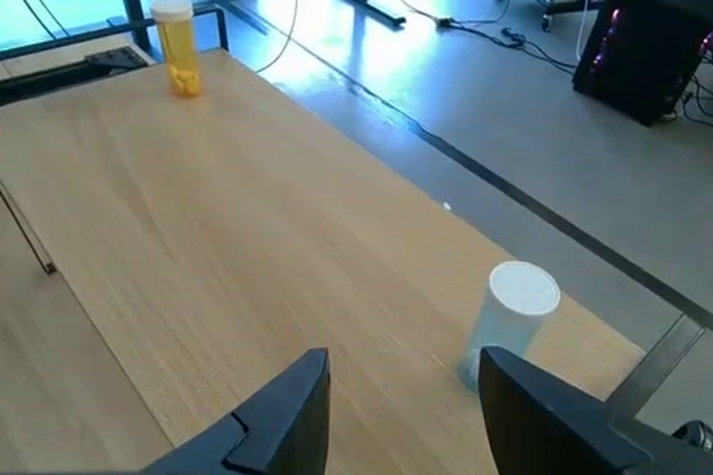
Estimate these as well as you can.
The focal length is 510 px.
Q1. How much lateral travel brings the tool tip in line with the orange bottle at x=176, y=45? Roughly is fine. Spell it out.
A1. Left: one hundred thirty-eight millimetres.

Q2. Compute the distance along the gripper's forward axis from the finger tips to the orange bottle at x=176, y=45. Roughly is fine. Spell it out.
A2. Two hundred seventy-three millimetres.

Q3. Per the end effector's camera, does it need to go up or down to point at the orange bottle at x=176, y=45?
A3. Up.

